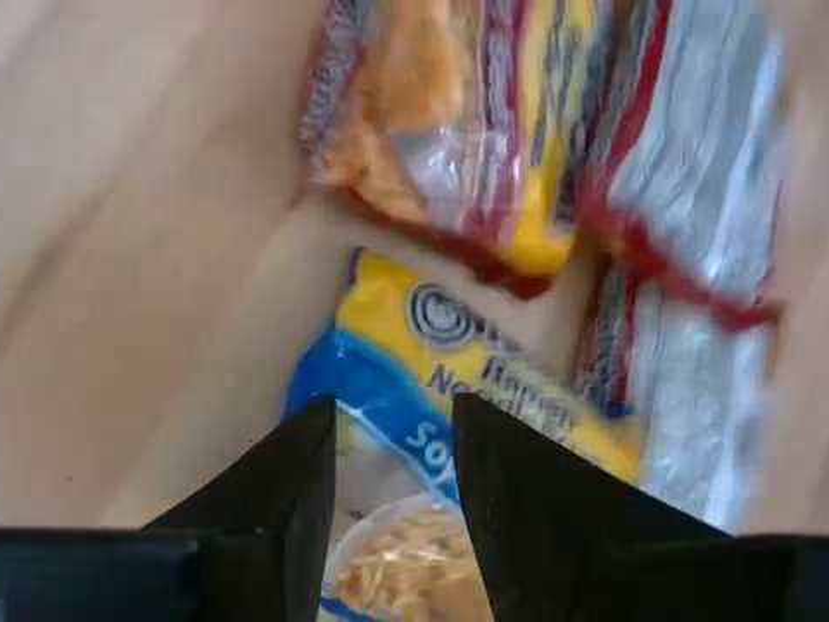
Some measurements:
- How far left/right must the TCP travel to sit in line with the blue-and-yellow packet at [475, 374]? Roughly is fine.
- 3 centimetres right
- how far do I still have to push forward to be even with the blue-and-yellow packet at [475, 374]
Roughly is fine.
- 7 centimetres
